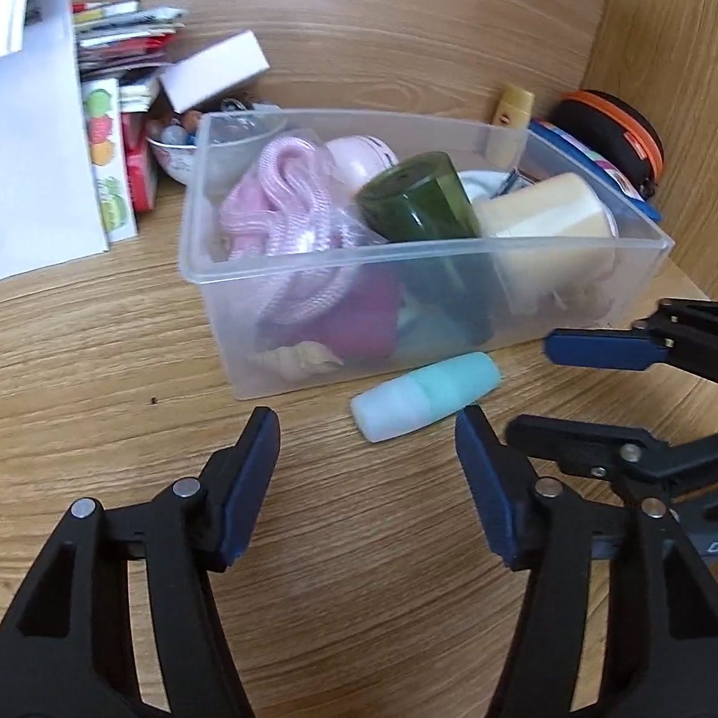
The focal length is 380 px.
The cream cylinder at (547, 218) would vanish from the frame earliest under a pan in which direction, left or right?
left
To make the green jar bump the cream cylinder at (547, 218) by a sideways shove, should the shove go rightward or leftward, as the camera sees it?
rightward
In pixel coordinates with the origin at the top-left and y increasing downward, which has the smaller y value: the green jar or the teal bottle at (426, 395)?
the green jar
